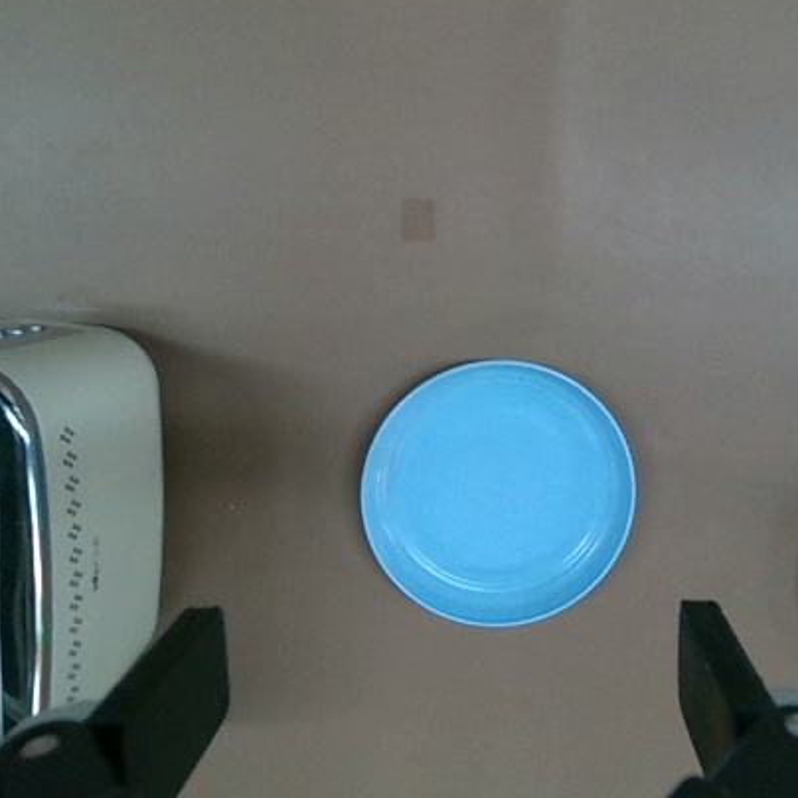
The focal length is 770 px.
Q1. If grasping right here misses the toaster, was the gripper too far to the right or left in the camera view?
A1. right

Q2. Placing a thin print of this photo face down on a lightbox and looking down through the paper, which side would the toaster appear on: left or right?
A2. right

